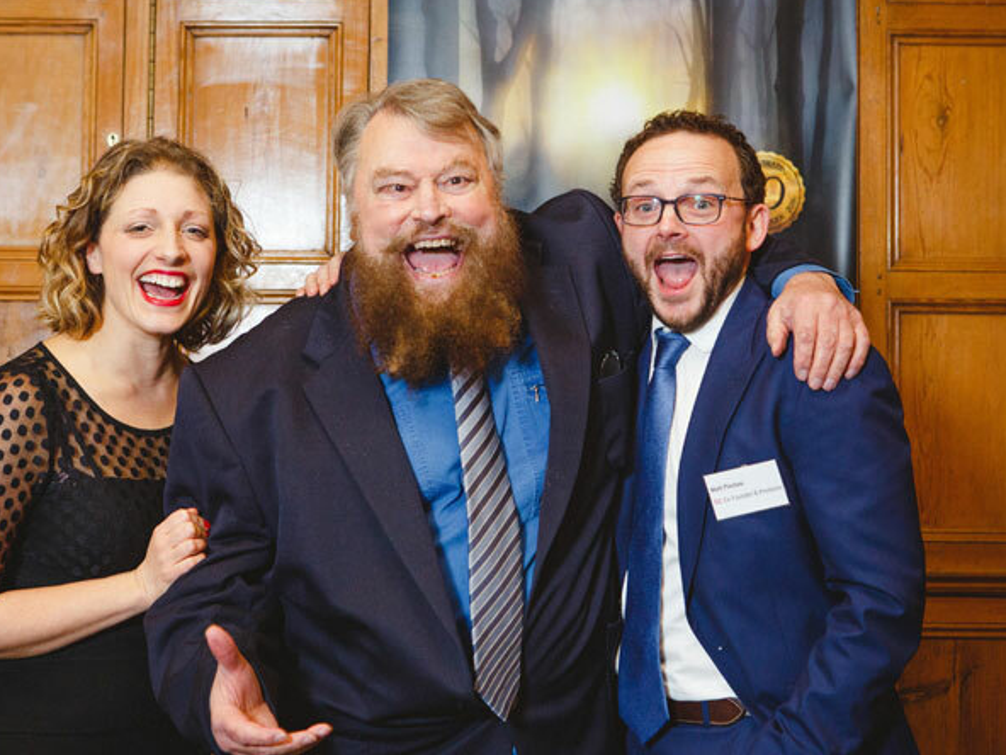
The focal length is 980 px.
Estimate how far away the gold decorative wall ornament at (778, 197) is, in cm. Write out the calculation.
Edges: (765, 150), (778, 233)
Physical span ~ 29.1 cm
Apparent span = sqrt((778 - 765)**2 + (233 - 150)**2) = 84 px
Depth = focal length * physical span / apparent span = 980 * 29.1 / 84 = 339.5 cm
